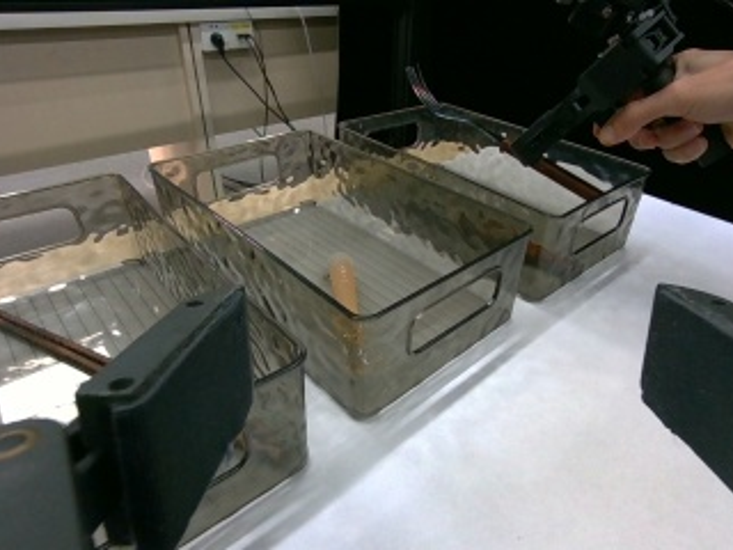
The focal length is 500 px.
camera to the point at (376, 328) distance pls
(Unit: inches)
9.7

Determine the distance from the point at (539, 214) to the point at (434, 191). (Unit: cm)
8.3

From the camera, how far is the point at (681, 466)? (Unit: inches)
10.0

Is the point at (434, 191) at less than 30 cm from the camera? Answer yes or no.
no

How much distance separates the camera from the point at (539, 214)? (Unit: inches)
13.3

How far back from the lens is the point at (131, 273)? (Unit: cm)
40.6

